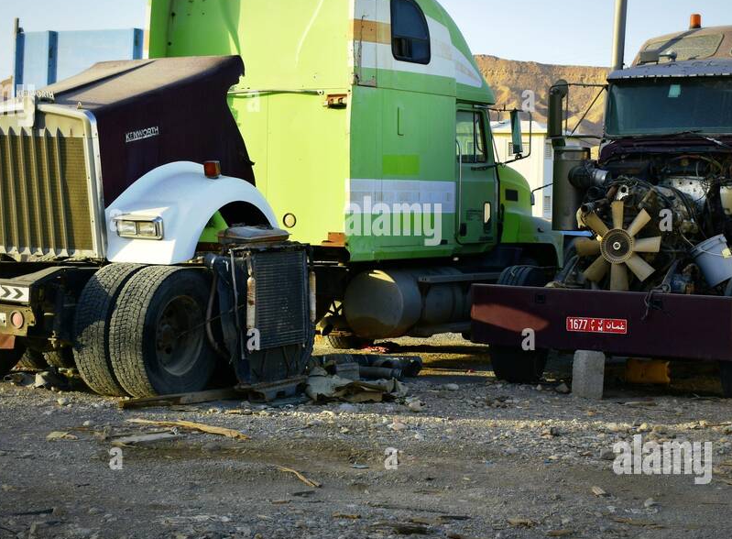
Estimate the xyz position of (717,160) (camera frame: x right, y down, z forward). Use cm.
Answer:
(338, -104, 1220)

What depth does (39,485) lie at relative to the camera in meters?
7.57

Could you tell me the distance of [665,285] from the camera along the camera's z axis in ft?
38.0

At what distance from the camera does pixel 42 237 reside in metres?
11.2

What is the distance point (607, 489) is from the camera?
306 inches

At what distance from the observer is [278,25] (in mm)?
13151

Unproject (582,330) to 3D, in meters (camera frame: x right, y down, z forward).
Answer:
(1.96, 0.55, 11.53)

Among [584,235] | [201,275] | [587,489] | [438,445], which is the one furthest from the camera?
[584,235]

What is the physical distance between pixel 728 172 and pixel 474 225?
3.68m

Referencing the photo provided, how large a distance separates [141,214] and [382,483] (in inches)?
153

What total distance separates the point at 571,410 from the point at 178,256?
3.55 meters

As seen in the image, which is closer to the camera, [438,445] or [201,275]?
[438,445]

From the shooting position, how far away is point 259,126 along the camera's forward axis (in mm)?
13285

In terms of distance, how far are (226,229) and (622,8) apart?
19.8 feet

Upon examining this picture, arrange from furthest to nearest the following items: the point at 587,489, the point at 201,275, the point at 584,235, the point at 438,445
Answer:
1. the point at 584,235
2. the point at 201,275
3. the point at 438,445
4. the point at 587,489

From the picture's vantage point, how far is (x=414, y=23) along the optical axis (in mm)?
13762

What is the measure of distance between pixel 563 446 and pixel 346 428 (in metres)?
1.65

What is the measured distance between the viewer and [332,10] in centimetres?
1293

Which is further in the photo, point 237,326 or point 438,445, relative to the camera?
point 237,326

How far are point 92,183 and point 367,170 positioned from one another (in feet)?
10.7

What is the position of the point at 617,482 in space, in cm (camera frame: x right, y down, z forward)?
(158, 133, 797)

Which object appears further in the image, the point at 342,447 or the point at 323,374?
the point at 323,374

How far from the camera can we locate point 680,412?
10.8 meters
